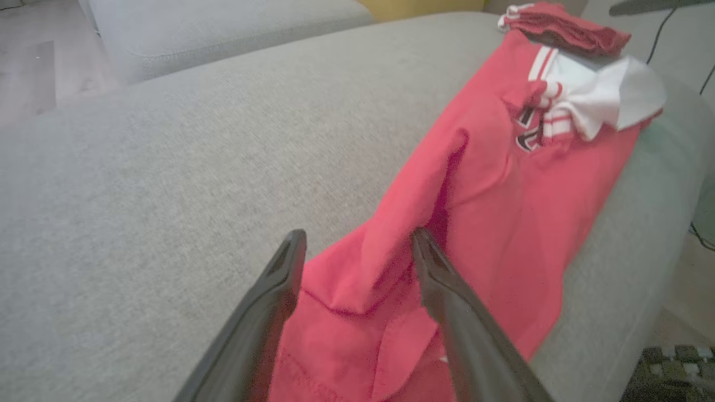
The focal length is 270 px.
Taking the spot at pixel 95,365 as the reference, the spot at pixel 138,134 is farther away by 9.9 cm.
Taking the spot at pixel 368,64 as the reference, the spot at pixel 401,24 is farther away by 12.0 cm.
Taking the spot at pixel 588,288 as the reference, the spot at pixel 162,128 is farther away by 5.0 cm.
From where the picture was taken, the spot at pixel 612,221 is about 19.6 cm away.
The 3D distance between the spot at pixel 138,134 and the spot at pixel 368,64 comes to 22.8 cm.
Between the spot at pixel 588,288 and the spot at pixel 162,128, the distance is 32.6 cm.
